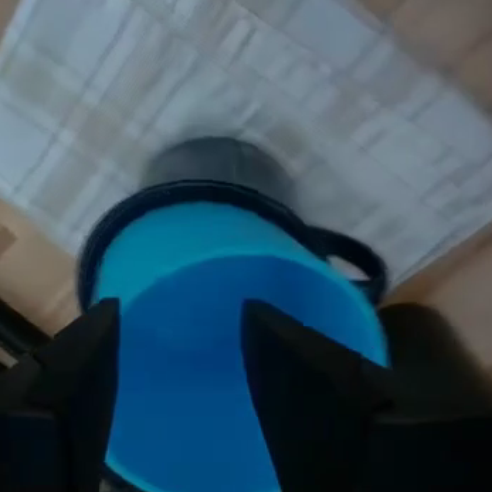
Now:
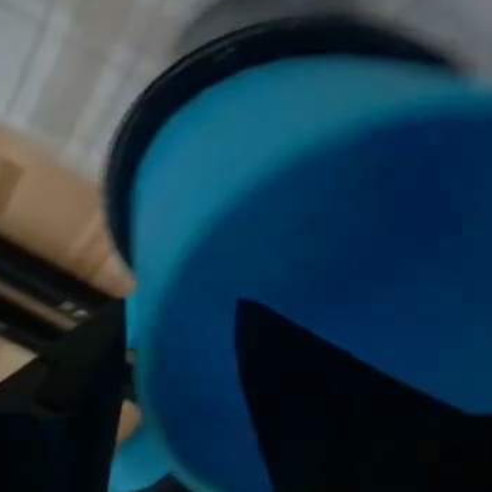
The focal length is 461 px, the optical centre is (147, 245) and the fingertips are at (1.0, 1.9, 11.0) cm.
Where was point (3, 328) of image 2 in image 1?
out of view
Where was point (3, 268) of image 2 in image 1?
out of view
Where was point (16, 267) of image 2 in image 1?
out of view
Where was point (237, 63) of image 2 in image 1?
[188, 196]
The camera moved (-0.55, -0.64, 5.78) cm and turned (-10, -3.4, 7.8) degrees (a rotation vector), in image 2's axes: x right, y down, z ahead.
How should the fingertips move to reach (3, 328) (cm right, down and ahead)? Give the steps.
In image 1: out of view, so can't triangulate
Depth ≈ 32.3 cm
Right of the camera = (x − centre x) × depth ÷ focal length = (3 − 147) × 32.3 ÷ 461 = -10.1 cm
Down from the camera = (y − centre y) × depth ÷ focal length = (328 − 245) × 32.3 ÷ 461 = 5.8 cm
From the fingertips = (right, down, depth) − fingertips = (-10.1, 5.8, 32.3) − (1.0, 1.9, 11.0) = (-11.1, 3.9, 21.3) cm
Is that point where the fingertips would close? no
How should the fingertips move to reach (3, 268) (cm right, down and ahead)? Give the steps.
In image 1: out of view, so can't triangulate
Depth ≈ 29.2 cm
Right of the camera = (x − centre x) × depth ÷ focal length = (3 − 147) × 29.2 ÷ 461 = -9.1 cm
Down from the camera = (y − centre y) × depth ÷ focal length = (268 − 245) × 29.2 ÷ 461 = 1.5 cm
From the fingertips = (right, down, depth) − fingertips = (-9.1, 1.5, 29.2) − (1.0, 1.9, 11.0) = (-10.1, -0.4, 18.2) cm
Is that point where the fingertips would close? no
